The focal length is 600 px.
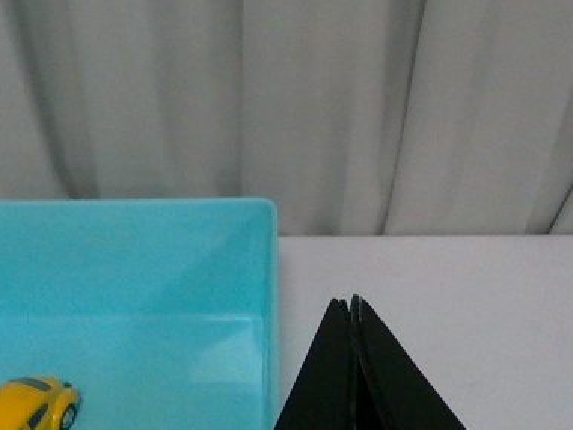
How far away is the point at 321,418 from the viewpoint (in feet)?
0.237

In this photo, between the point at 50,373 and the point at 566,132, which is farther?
the point at 566,132

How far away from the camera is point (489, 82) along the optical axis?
0.451 meters

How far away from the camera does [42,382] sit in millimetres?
367

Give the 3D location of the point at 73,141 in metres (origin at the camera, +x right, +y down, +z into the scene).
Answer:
(-0.173, -0.060, 0.483)

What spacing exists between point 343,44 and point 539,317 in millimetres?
262

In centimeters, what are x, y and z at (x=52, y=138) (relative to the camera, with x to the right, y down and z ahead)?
(-18.6, -6.1, 47.3)

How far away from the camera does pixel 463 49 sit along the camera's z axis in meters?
0.431

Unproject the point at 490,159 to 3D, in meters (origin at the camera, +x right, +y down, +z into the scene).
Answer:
(0.171, -0.047, 0.502)

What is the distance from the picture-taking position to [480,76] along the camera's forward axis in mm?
447

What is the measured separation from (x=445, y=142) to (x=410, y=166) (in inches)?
1.38

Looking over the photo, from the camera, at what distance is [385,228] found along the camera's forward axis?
0.554 meters

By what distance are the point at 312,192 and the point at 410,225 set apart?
3.93 inches

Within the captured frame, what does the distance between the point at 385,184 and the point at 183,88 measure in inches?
7.50

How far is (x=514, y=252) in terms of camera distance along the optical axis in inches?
21.39

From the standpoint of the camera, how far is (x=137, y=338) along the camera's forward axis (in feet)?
1.447

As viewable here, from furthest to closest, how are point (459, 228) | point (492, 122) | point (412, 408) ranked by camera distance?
point (459, 228) > point (492, 122) > point (412, 408)

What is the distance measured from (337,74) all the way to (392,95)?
0.052m

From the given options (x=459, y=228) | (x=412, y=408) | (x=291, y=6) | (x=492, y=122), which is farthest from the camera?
(x=459, y=228)

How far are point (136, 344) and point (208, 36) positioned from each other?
0.746ft

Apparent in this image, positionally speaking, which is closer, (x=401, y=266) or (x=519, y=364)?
(x=519, y=364)

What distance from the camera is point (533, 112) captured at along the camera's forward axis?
0.472 m
